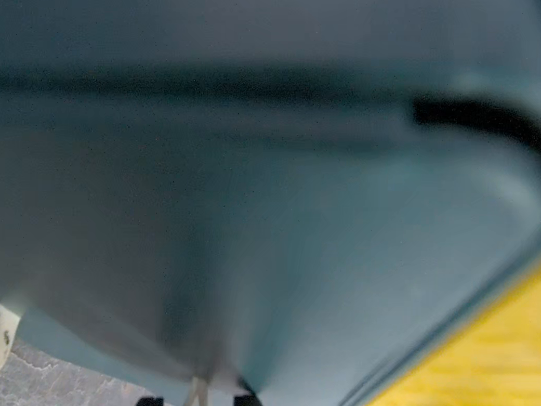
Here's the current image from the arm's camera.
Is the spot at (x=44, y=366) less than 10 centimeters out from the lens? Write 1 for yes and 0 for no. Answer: 0
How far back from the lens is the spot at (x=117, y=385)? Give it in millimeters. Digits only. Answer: 282
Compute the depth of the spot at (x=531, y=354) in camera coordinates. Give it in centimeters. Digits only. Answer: 5.2
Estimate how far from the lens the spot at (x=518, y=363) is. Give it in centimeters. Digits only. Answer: 5.5
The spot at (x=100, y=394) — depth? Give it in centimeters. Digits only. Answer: 25.5
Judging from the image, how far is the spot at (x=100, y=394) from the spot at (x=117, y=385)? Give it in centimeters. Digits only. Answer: 2.8
